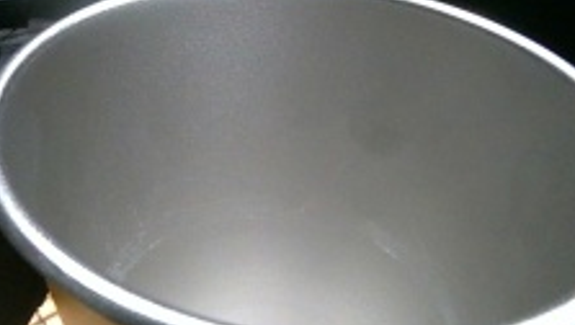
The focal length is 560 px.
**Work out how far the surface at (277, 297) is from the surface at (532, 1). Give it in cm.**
124.3 cm

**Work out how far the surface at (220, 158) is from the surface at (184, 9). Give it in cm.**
3.3 cm

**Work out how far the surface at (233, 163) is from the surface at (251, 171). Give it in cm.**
0.5 cm

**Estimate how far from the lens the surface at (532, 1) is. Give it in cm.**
120.6 cm

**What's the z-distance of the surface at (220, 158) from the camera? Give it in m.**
0.111 m

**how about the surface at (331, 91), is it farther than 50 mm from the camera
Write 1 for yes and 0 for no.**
1

